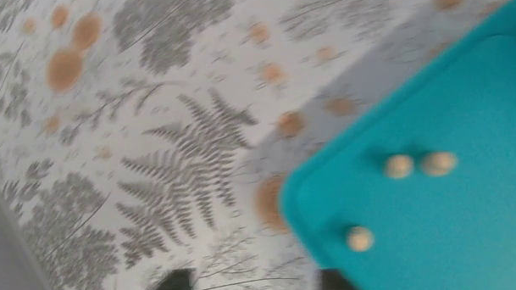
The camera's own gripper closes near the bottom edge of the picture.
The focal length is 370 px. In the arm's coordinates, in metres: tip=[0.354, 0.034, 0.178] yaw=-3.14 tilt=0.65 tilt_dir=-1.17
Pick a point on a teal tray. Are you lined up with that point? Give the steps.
Teal tray: pixel (479, 273)
Where the gripper would land if lowered straight down: (325, 240)
Gap right in the image ≈ 0.092 m
Gap up in the image ≈ -0.019 m
Image right, in the arm's axes = (cos(yaw), sin(yaw)) = (cos(-3.14), sin(-3.14)) = (-1.000, -0.002)
Image up, in the arm's axes = (-sin(yaw), cos(yaw)) = (0.002, -1.000)
Move = gap right × image right + gap up × image up = 0.092 × (-1.000, -0.002) + (-0.019) × (0.002, -1.000) = (-0.092, 0.019) m
Target = tip + move = (0.354, 0.034) + (-0.092, 0.019) = (0.262, 0.053) m
Length of the move = √((-0.092)² + 0.019²) = 0.094 m
Lined up (within 0.02 m)? 0.094 ≥ 0.02, so no
